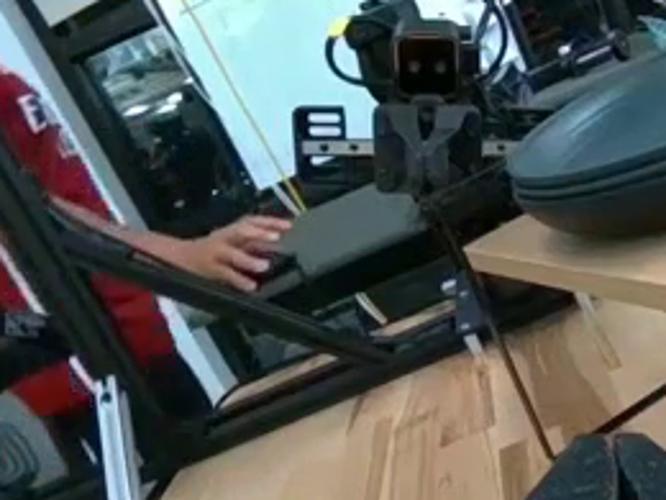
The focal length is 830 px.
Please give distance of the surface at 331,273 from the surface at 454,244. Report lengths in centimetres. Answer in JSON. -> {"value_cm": 39.0}
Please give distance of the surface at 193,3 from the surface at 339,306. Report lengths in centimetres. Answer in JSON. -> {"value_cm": 263.5}
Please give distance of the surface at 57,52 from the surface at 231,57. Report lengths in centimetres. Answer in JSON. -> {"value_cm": 80.7}
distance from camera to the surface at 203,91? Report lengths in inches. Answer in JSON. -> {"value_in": 142.4}
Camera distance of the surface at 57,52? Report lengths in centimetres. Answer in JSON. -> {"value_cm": 386.5}
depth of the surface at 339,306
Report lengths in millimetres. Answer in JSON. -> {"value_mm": 1133}
